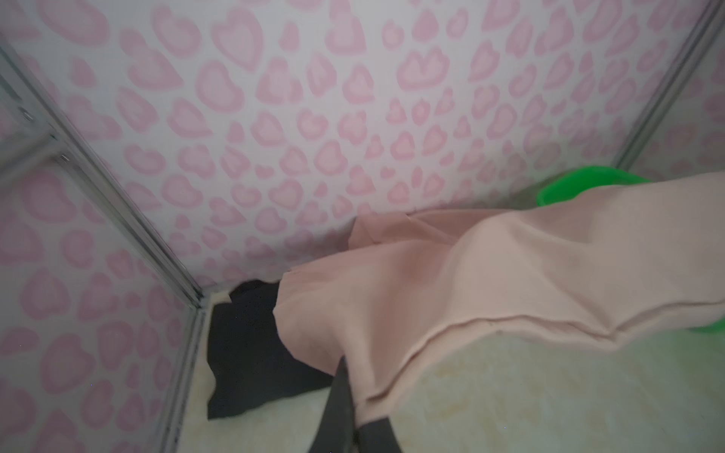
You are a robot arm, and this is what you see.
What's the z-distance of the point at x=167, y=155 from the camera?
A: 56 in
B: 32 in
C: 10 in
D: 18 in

D

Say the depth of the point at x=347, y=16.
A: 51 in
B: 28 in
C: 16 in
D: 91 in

C

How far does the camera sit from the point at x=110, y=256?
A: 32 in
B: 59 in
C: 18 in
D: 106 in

C

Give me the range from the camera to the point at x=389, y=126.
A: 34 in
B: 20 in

B

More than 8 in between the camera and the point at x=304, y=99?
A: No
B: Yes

B

